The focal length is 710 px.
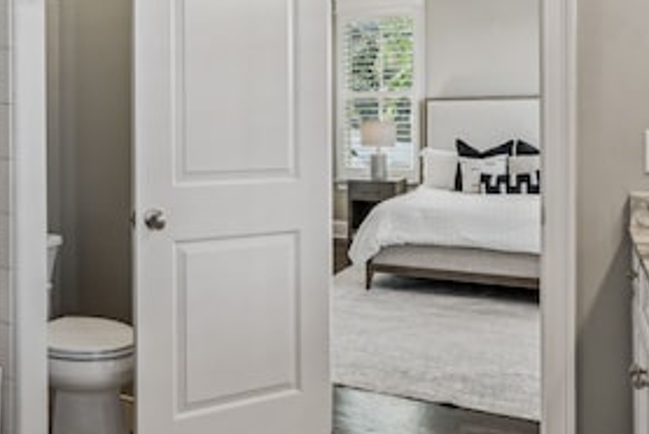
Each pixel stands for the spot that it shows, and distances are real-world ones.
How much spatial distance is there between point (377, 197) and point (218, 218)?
437 cm

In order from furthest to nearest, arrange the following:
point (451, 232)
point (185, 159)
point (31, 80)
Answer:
point (451, 232)
point (185, 159)
point (31, 80)

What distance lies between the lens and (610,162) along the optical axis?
2.23 metres

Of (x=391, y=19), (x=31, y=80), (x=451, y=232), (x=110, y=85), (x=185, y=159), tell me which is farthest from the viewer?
(x=391, y=19)

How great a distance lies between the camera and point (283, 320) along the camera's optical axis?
8.17ft

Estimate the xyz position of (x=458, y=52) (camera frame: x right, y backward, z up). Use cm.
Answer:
(128, -700, 162)

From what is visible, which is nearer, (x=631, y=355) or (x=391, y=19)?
(x=631, y=355)

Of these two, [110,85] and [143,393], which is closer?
[143,393]

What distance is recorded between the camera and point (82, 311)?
304cm

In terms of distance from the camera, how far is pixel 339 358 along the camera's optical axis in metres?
3.71

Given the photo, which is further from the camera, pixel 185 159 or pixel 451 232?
pixel 451 232

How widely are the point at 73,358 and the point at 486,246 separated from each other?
10.3 feet

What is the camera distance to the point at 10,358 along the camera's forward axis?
1.90m

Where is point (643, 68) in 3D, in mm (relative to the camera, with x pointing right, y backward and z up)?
(923, -2167, 443)

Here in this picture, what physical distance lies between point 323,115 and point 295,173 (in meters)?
0.24

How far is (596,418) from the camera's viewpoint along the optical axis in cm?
232

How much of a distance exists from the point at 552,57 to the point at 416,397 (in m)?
1.61

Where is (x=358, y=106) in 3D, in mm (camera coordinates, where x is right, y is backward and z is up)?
(329, -7410, 1173)

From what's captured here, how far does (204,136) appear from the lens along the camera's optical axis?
2265 millimetres

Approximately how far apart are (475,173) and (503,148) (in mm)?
450

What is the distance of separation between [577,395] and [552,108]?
886 mm

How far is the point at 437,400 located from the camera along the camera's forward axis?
3171 mm

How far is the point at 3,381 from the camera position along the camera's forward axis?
191cm
